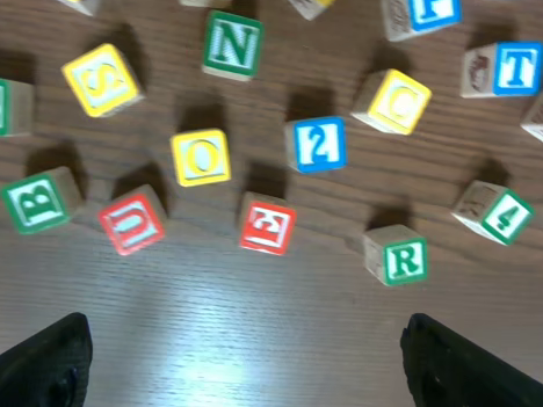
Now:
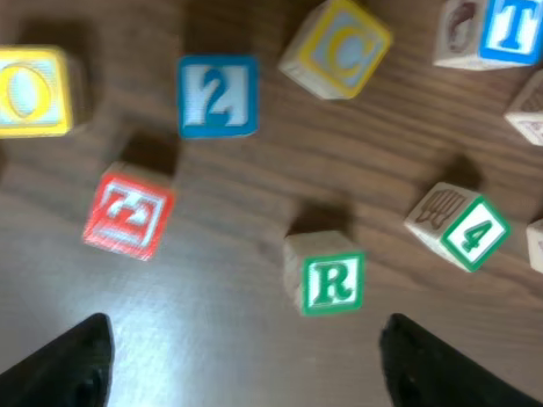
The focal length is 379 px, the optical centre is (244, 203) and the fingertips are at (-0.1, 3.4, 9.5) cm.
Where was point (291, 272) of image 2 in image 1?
[372, 256]
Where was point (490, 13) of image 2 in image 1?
[498, 64]
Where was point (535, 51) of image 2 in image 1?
[535, 84]
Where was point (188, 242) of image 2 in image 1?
[297, 242]
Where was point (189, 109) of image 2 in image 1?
[302, 155]
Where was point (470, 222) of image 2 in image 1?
[501, 208]
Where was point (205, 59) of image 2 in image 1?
[309, 122]
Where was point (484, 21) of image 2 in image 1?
[494, 70]
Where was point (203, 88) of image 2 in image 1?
[309, 141]
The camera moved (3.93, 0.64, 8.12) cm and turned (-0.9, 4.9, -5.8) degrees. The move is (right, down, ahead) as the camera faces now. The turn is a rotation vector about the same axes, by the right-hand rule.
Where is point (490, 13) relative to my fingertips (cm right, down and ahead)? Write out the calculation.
Match in image 1: (498, 64)
Lens distortion: small
With the camera's turn undone = (498, 64) rotated by (0.9, -4.9, 5.8) degrees = (467, 88)
Parallax in y = 88 - 13 = 75 px
Pixels from centre = 88 - 203 = -115 px
Depth = (focal length * move down - pixels from centre * move ahead) / parallax = (379 * 0.64 - (-115) * 8.12) / 75 = (242.56 - (-933.8)) / 75 = 1176.36 / 75 = 15.7 cm
Right of the camera ~ 10.4 cm
Down from the camera ~ -8.0 cm
From the fingertips = (right, down, depth) - fingertips = (10.4, -8.0, 15.7) - (-0.1, 3.4, 9.5) = (10.5, -11.4, 6.2) cm
Between the fingers? no
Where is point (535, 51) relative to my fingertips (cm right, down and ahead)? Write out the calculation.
Match in image 1: (535, 84)
Lens distortion: small
With the camera's turn undone = (535, 84) rotated by (0.9, -4.9, 5.8) degrees = (498, 112)
Parallax in y = 112 - 51 = 61 px
Pixels from centre = 112 - 203 = -91 px
Depth = (focal length * move down - pixels from centre * move ahead) / parallax = (379 * 0.64 - (-91) * 8.12) / 61 = (242.56 - (-738.92)) / 61 = 981.48 / 61 = 16.1 cm
Right of the camera ~ 12.6 cm
Down from the camera ~ -6.6 cm
From the fingertips = (right, down, depth) - fingertips = (12.6, -6.6, 16.1) - (-0.1, 3.4, 9.5) = (12.7, -10.0, 6.6) cm
Between the fingers? no
